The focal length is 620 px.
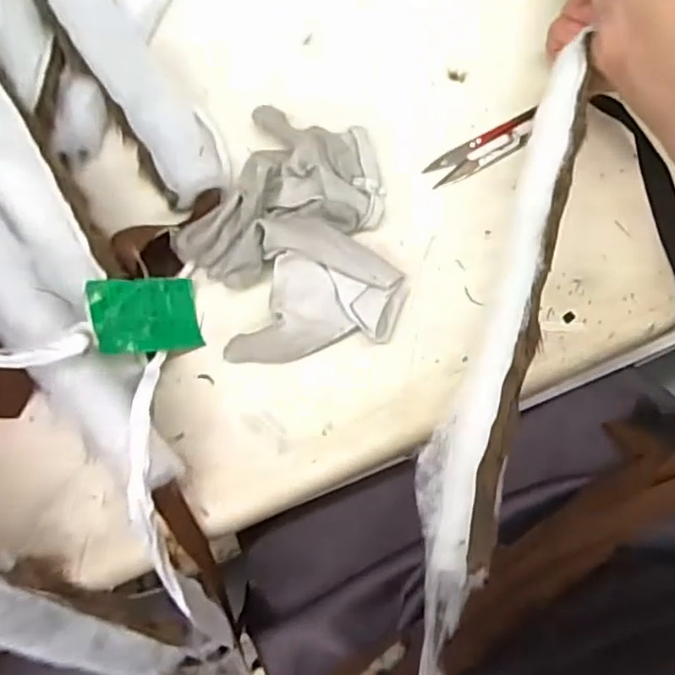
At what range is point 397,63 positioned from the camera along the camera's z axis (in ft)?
1.41

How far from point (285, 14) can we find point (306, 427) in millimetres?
297

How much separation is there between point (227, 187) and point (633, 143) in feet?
0.87

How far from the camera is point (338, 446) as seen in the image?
1.226ft

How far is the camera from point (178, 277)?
41.5cm

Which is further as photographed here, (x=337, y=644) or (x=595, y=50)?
(x=337, y=644)

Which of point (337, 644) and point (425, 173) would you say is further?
point (337, 644)

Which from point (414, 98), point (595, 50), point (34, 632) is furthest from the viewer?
point (414, 98)

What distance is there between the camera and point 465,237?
0.39m

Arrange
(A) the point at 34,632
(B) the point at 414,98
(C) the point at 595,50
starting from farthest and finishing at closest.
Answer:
(B) the point at 414,98, (A) the point at 34,632, (C) the point at 595,50

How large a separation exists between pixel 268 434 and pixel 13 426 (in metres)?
0.15

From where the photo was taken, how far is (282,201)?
40.6 cm

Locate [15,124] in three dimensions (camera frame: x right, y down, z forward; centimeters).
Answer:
(-18.3, -12.8, 42.0)

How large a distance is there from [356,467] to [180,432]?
105 mm

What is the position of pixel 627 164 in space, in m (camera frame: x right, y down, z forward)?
(0.190, -0.114, 0.373)

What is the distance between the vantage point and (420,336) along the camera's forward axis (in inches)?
14.88

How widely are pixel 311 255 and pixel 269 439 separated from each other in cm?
11.0

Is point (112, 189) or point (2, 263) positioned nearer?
point (2, 263)

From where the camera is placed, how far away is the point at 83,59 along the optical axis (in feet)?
1.46

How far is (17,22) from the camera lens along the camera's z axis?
462 millimetres

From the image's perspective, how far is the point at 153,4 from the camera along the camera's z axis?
1.535 ft

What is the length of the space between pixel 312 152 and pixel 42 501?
0.26 m

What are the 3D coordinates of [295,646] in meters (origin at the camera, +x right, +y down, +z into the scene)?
(-0.023, 0.226, 0.484)
